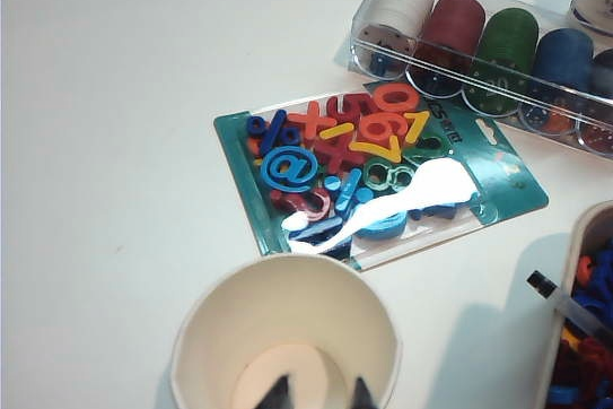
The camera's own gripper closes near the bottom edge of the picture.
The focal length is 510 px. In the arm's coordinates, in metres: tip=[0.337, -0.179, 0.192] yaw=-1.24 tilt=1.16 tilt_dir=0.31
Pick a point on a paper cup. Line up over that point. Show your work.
Paper cup: at (204, 310)
Spot straight below the gripper: below the picture
Offset right in the picture ≈ -0.044 m
Offset up in the picture ≈ 0.047 m
Picture right, in the arm's axes = (cos(yaw), sin(yaw)) = (cos(-1.24), sin(-1.24)) = (0.325, -0.946)
Picture up, in the arm's axes = (-sin(yaw), cos(yaw)) = (0.946, 0.325)
Move = offset right × picture right + offset up × picture up = -0.044 × (0.325, -0.946) + 0.047 × (0.946, 0.325) = (0.030, 0.057) m
Goal = tip + move = (0.337, -0.179) + (0.030, 0.057) = (0.367, -0.122) m
Distance to move = √(0.030² + 0.057²) = 0.064 m
Lined up already (within 0.02 m)? 0.064 ≥ 0.02, so no
